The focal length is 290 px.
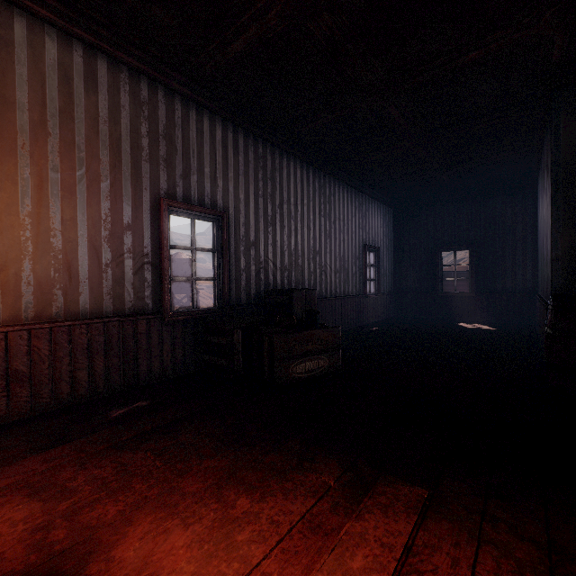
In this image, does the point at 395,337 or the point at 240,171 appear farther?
the point at 395,337

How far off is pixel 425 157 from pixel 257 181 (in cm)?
394

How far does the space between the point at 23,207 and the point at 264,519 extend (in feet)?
10.6

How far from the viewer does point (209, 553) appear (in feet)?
4.25

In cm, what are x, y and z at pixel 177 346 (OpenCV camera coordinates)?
(-146, 77, 380)

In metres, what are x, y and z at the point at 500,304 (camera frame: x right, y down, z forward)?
(6.07, 0.48, 8.22)

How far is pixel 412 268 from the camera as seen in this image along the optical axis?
975 centimetres

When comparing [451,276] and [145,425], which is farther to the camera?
[451,276]

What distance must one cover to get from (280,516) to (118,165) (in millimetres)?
3670

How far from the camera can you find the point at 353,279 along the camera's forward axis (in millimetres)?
7797

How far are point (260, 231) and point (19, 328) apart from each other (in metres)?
3.41

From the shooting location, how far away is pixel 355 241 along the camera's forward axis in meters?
7.88

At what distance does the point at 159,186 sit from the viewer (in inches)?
144

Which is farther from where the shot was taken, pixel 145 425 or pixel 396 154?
pixel 396 154

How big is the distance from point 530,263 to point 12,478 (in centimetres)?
1043

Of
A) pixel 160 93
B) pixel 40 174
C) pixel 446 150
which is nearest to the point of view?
pixel 40 174

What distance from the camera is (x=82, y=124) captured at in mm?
3016

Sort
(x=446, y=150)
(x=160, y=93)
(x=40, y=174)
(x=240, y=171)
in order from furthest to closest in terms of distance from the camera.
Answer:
(x=446, y=150)
(x=240, y=171)
(x=160, y=93)
(x=40, y=174)

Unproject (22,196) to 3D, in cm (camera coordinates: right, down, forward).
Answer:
(-245, -84, 265)

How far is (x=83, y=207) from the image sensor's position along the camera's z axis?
3.02m

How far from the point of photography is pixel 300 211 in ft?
19.5

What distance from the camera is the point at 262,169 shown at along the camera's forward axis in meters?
5.09

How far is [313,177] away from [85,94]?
4270 mm
